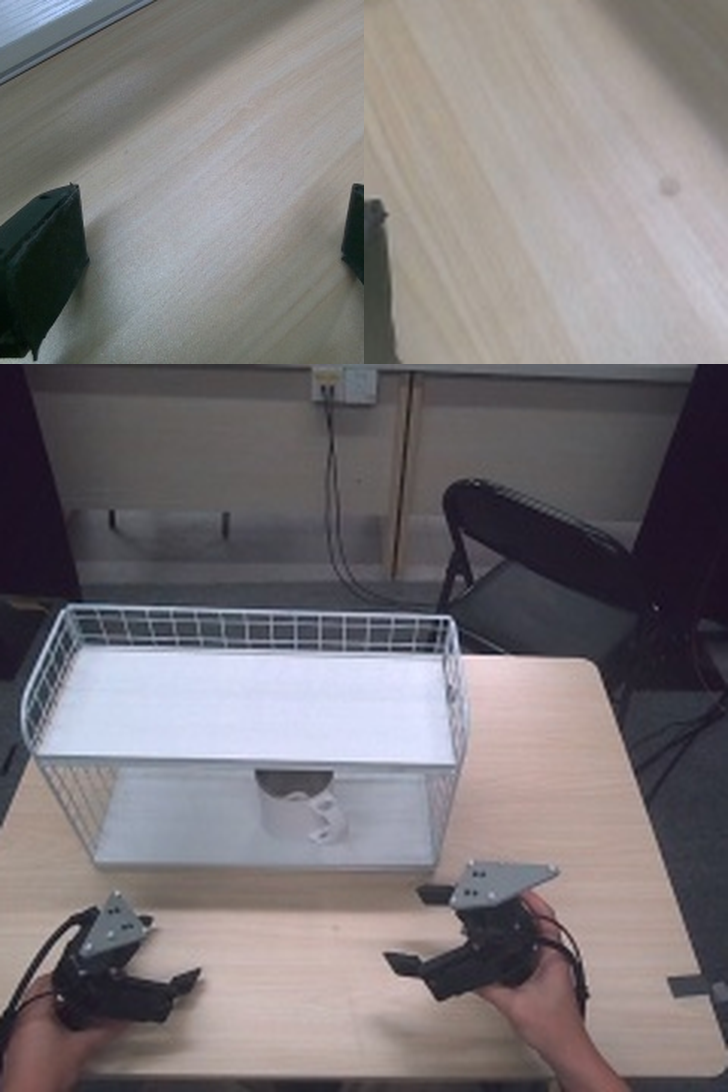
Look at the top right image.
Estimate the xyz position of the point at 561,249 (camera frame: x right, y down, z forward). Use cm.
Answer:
(0.5, 1.8, 19.6)

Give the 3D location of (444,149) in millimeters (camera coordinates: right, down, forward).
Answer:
(-30, -10, 228)

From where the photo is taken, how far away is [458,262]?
19.9cm

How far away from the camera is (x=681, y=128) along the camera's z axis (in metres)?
0.21

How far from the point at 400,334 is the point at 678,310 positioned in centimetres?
6.9

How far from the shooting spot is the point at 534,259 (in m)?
0.20

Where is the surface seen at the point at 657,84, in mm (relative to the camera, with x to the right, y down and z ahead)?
(35, -30, 229)

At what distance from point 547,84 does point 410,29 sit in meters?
0.06

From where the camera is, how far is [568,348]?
0.579 ft

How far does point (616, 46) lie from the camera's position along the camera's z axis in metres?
0.24

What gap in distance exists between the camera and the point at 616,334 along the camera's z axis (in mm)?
176

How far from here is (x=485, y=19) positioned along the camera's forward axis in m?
0.27

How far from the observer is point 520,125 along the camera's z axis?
0.23 m

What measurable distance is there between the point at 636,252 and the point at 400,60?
11.6 cm

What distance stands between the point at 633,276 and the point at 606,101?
0.07 m

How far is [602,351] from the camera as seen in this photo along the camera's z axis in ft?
0.57
